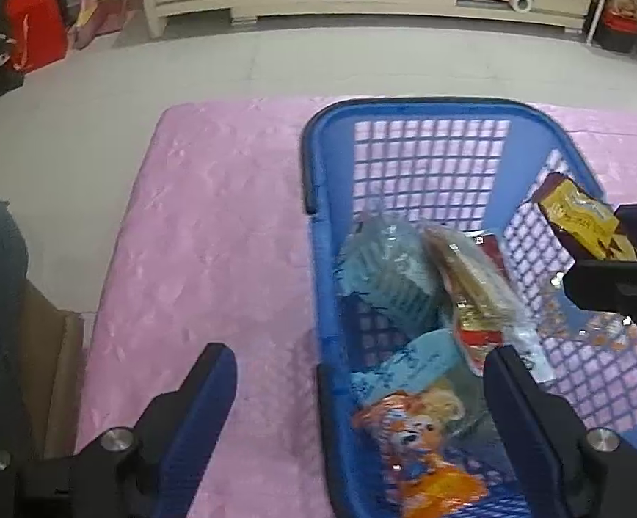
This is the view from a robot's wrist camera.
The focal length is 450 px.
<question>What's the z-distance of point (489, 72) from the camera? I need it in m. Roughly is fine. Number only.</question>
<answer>1.30</answer>
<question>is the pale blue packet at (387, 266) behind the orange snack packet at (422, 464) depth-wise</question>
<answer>yes</answer>
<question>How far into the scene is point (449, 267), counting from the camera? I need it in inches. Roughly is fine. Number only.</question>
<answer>12</answer>
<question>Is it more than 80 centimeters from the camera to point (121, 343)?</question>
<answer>no</answer>
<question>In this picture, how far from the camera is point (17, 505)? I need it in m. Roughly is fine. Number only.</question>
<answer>0.06</answer>
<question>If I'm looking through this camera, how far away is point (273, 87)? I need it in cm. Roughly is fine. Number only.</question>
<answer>125</answer>
